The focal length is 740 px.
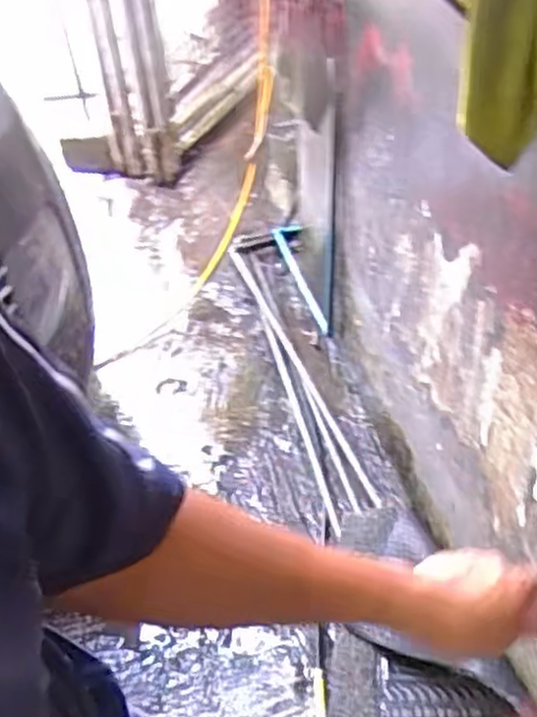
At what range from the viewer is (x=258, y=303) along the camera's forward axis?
2.25 meters

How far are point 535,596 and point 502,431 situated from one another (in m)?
0.55

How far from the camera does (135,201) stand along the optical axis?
2.73 metres

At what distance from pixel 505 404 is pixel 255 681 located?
0.75 metres

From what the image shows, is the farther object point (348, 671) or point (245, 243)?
point (245, 243)

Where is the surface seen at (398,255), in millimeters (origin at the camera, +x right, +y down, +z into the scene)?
(254, -201, 1410)

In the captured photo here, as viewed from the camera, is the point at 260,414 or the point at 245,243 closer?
the point at 260,414

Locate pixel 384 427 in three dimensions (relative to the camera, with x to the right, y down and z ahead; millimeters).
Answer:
(282, 166, 1782)

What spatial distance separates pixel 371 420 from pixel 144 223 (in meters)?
1.23

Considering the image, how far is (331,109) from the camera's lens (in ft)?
5.00

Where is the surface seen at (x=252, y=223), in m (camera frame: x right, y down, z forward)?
(-0.055, -0.482, 2.624)

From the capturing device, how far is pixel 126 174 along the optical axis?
110.92 inches

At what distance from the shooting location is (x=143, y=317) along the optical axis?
229.5 cm

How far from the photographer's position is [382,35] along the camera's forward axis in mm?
1207

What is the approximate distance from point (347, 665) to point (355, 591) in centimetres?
100.3

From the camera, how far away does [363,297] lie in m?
1.71

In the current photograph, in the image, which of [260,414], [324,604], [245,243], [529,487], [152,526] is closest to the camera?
[152,526]

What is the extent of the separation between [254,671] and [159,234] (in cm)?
154.1

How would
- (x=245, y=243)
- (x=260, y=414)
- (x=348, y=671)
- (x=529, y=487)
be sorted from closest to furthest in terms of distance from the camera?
1. (x=529, y=487)
2. (x=348, y=671)
3. (x=260, y=414)
4. (x=245, y=243)

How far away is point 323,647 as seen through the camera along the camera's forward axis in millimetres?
1428

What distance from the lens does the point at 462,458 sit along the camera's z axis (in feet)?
4.24

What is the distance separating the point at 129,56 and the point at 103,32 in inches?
4.59
